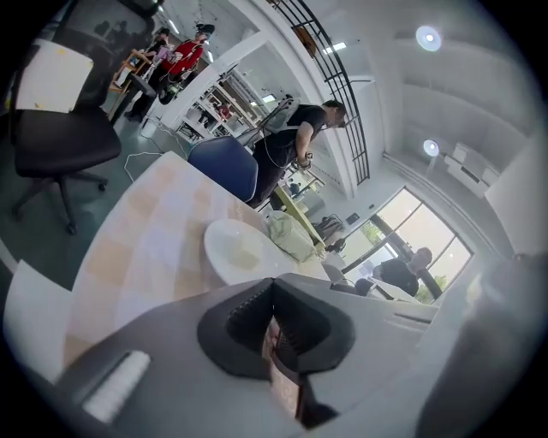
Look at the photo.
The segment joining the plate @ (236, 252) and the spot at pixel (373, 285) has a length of 177 mm.
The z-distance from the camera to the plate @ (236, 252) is 178 mm.
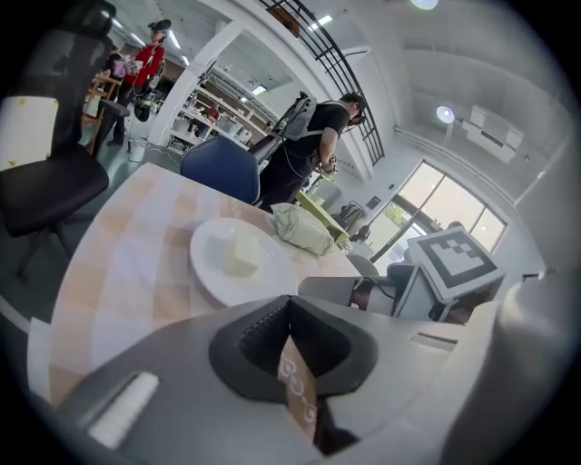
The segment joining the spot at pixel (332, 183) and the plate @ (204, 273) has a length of 5433 mm.
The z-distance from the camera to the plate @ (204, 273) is 113 mm.
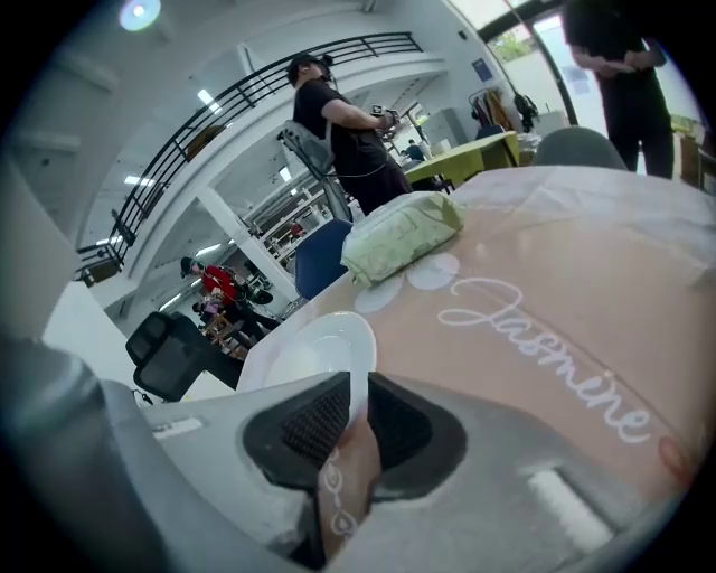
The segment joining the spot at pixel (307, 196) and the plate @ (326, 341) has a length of 2821 mm.
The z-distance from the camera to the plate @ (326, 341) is 182 mm.
